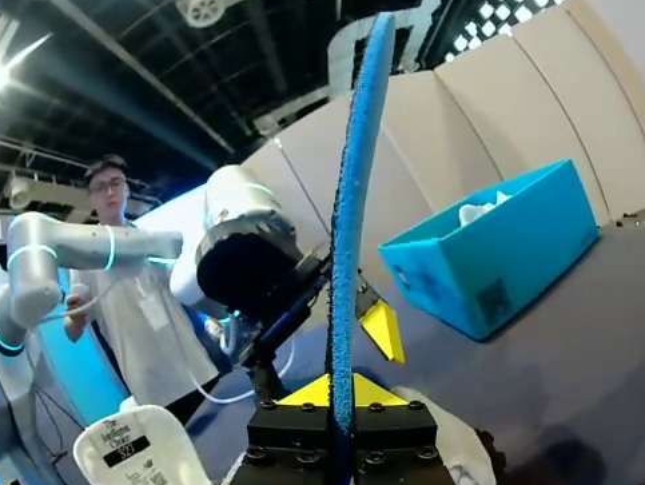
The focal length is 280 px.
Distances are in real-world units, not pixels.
point x=377, y=160 → point x=302, y=136 length: 1.8 feet
point x=370, y=368 → point x=226, y=295 length: 0.9 feet
point x=581, y=233 → point x=318, y=158 length: 5.7 feet
distance from camera to point x=226, y=295: 0.7 feet
point x=581, y=233 distance from viewpoint: 1.0 feet
point x=377, y=160 camera range: 5.8 feet
farther item, point x=370, y=368 vs point x=302, y=136: point x=302, y=136
camera-to-point x=453, y=151 distance: 5.9 feet
